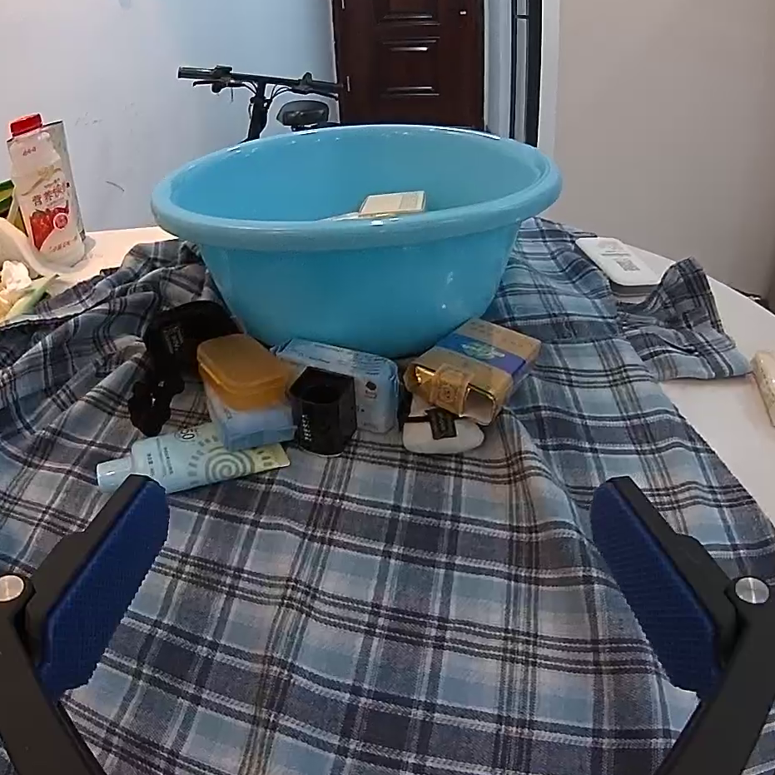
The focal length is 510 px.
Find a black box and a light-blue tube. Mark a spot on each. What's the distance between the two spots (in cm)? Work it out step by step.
Black box: pixel (324, 411), depth ≈ 26.9 cm
Light-blue tube: pixel (193, 461), depth ≈ 26.4 cm
Gap in the image plane ≈ 7.9 cm
Depth gap = 26.9 - 26.4 = 0.5 cm
Straight-line distance = sqrt(gap in the image plane^2 + depth gap^2) = sqrt(7.9^2 + 0.5^2) = 7.9 cm
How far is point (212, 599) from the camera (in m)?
0.210
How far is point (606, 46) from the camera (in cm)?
122.6
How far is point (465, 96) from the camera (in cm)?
368.9
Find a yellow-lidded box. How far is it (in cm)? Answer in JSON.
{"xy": [243, 365], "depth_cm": 29.2}
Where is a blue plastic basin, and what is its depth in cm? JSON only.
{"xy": [355, 270], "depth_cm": 27.7}
